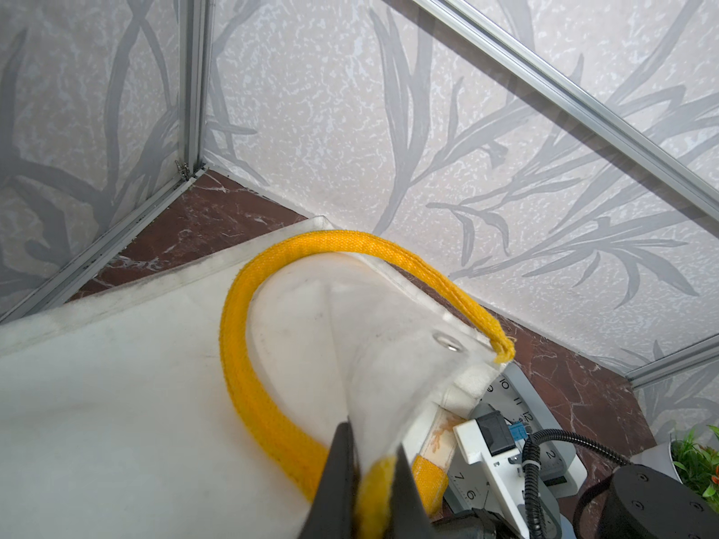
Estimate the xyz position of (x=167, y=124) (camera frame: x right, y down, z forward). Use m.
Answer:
(-0.319, -0.227, 0.514)

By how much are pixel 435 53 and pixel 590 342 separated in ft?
2.476

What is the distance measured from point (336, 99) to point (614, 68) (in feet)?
1.336

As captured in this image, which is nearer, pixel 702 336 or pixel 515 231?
pixel 515 231

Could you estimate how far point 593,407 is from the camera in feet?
2.130

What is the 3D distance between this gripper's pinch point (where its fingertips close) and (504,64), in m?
0.484

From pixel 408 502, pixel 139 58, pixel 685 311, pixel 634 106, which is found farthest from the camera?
pixel 685 311

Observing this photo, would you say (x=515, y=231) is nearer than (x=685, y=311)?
Yes

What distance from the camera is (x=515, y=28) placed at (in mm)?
402

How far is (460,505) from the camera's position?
382mm

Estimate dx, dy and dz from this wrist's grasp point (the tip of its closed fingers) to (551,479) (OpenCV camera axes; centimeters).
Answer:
(28.0, 24.0, 34.0)

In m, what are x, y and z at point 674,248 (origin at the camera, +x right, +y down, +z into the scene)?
(0.613, -0.039, 0.565)

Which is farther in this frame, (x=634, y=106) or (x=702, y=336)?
(x=702, y=336)

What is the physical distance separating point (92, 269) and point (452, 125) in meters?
0.552

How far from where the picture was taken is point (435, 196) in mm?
584

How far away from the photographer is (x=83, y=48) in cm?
32.7

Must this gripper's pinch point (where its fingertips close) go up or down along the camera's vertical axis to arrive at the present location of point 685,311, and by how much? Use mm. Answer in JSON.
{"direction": "down", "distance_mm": 40}

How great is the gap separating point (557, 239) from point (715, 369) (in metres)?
0.513

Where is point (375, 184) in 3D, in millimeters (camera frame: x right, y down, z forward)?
(33, -154, 588)

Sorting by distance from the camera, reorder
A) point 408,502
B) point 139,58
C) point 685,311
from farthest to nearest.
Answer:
point 685,311, point 139,58, point 408,502

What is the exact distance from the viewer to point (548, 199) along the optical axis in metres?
0.549

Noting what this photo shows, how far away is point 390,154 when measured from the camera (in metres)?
0.546

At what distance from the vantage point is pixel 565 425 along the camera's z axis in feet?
1.907

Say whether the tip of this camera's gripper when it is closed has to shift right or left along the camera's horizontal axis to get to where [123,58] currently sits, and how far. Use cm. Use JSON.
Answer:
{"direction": "left", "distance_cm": 29.3}

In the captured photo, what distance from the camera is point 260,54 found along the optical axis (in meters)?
0.477

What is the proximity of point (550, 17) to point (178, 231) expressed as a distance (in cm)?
59.7

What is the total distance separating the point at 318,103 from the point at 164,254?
1.077ft
